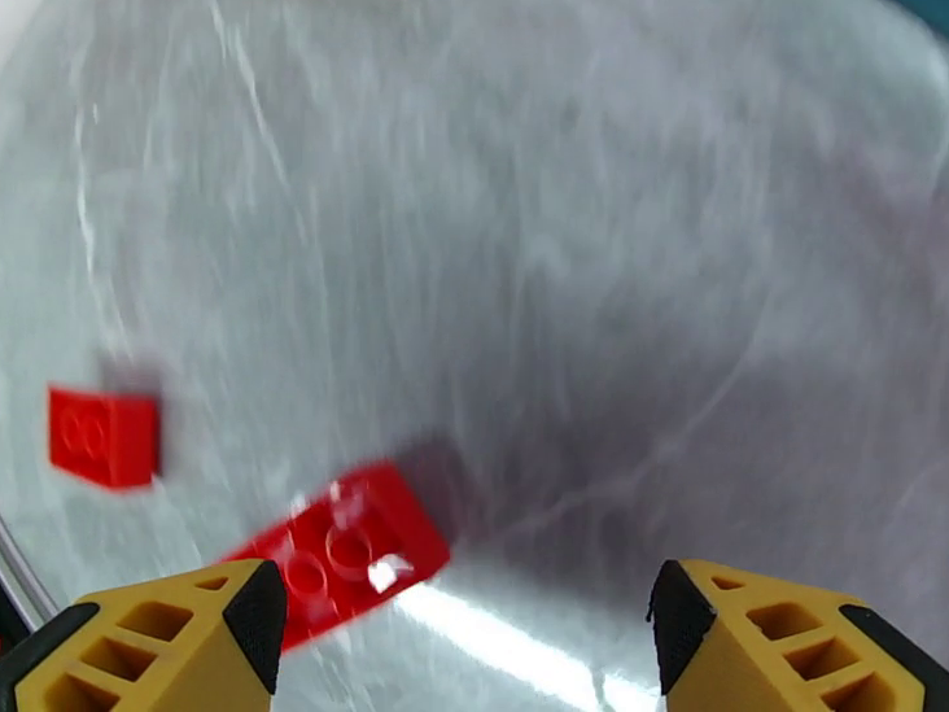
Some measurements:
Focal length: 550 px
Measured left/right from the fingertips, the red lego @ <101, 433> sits 0.12 m to the left.
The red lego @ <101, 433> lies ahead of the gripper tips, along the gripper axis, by 0.06 m.
